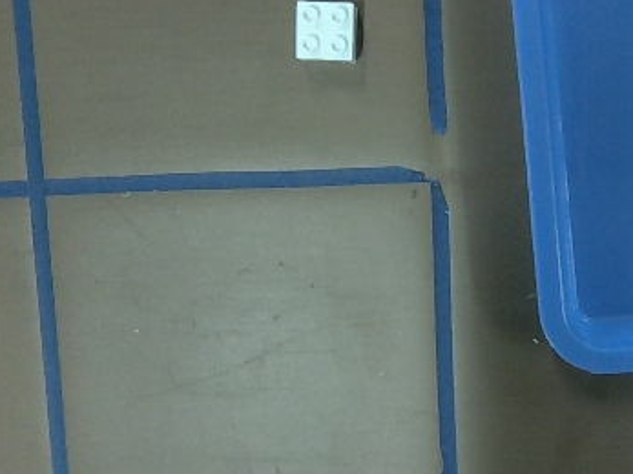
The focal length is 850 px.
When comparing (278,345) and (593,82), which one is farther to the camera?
(278,345)

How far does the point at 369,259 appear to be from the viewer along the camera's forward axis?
0.505 metres

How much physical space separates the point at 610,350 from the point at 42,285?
33.8 cm

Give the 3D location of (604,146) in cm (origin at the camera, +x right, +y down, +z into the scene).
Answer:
(16.6, -5.2, 47.3)

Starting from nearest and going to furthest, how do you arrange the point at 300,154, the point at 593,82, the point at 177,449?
the point at 593,82 → the point at 300,154 → the point at 177,449

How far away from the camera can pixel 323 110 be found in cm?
49.6

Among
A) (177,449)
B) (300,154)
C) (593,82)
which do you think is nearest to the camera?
(593,82)

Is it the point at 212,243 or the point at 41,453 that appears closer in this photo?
the point at 212,243

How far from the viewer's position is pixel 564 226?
0.476 metres

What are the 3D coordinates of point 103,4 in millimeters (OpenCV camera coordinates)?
(-123, -136, 506)

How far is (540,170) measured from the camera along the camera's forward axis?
0.451 meters

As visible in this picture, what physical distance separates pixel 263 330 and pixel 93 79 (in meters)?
0.179

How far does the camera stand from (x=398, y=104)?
0.489 metres

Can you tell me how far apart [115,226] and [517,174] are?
241 mm

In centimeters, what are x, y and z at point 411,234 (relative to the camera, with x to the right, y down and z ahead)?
(5.6, -0.2, 49.9)

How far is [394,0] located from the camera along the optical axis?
1.578 feet

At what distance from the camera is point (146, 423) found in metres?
0.540

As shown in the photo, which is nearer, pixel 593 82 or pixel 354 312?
pixel 593 82

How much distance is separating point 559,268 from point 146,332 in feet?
0.820

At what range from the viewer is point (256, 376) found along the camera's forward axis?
20.70 inches

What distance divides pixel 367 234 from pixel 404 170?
44 mm

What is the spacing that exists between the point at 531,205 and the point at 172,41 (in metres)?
0.229

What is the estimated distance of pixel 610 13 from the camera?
46.1cm
